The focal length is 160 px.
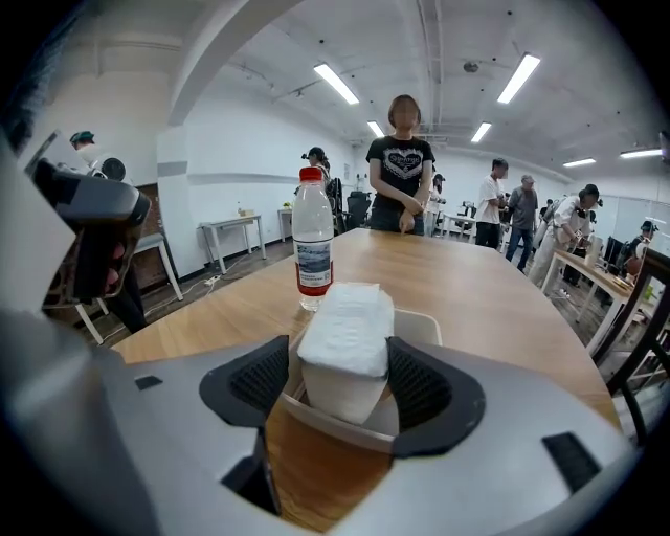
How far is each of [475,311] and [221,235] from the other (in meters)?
2.975

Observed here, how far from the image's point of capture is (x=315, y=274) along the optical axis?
243mm

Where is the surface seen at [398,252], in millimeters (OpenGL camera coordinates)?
(225, 43, -540)

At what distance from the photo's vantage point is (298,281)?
0.262 metres

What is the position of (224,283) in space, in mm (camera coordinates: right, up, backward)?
(-1400, -233, -1758)

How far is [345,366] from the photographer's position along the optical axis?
0.239 feet

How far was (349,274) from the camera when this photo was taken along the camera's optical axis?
1.298 feet

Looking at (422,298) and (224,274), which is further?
(224,274)

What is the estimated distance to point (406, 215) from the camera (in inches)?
32.06

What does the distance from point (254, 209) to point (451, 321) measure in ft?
10.339

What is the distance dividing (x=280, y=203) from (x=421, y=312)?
3429 mm

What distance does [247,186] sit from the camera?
2.388 m

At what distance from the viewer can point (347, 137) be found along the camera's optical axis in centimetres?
413.1

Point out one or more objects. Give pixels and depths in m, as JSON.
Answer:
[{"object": "tissues", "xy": [344, 336], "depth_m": 0.089}]

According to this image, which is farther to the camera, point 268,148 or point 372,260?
point 268,148

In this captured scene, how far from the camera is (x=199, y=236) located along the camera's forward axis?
75.48 inches

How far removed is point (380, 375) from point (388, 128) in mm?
5609

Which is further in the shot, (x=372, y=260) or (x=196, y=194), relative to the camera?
(x=196, y=194)
